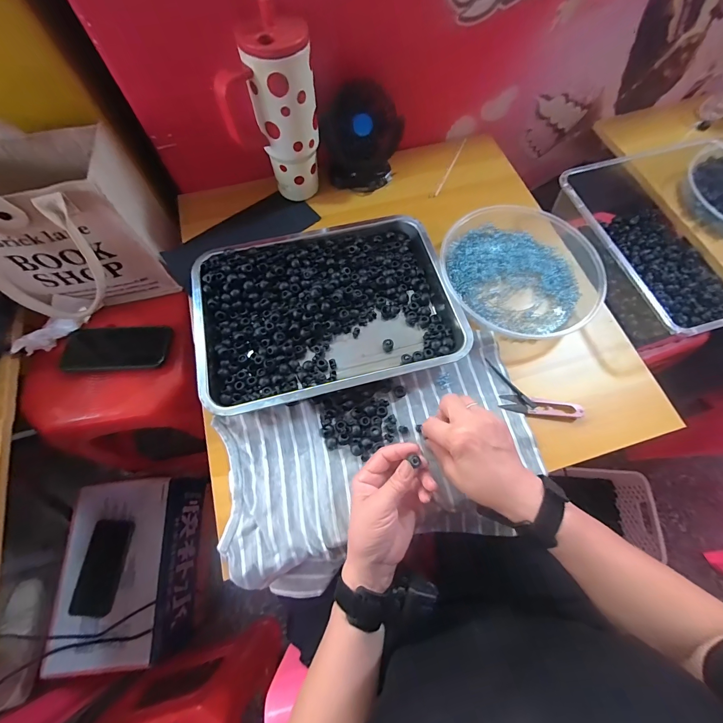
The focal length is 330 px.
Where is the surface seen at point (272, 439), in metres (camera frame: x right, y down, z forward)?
(-0.112, 0.099, 0.417)

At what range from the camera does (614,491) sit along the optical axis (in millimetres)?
865

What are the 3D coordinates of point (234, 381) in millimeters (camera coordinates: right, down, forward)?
(-163, 26, 425)

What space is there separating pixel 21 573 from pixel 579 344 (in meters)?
1.237

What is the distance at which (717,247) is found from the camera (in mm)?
575

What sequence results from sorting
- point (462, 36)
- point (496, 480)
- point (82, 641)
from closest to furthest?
point (496, 480), point (462, 36), point (82, 641)

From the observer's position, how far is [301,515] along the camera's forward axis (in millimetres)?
385

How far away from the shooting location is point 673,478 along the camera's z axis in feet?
2.932

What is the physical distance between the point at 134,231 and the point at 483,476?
1.796ft

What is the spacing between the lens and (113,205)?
0.425m

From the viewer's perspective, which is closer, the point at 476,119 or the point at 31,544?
the point at 476,119

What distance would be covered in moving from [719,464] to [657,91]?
939mm

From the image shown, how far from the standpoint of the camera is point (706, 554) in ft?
2.743

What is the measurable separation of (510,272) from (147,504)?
82.5cm

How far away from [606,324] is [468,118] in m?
0.438

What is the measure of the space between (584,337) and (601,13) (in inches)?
20.27

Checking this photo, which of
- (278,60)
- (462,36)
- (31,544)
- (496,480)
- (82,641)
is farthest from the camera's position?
(31,544)

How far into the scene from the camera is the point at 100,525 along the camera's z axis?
68.0 cm

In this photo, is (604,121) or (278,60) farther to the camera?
(604,121)

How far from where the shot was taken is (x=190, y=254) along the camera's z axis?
1.759ft

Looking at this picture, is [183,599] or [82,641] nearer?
[82,641]

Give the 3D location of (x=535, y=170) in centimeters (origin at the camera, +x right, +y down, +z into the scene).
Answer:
(39.4, -43.0, 74.6)

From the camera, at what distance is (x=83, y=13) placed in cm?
36.3
